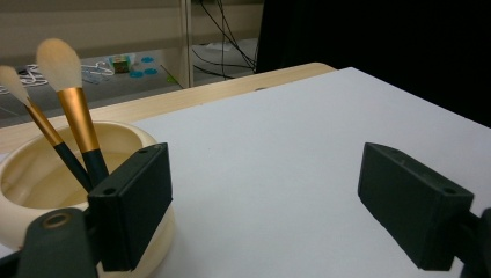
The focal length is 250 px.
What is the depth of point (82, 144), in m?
0.175
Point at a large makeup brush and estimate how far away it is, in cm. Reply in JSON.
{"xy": [57, 57], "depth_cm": 16.7}
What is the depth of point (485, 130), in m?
0.422
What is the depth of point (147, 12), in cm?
137.5
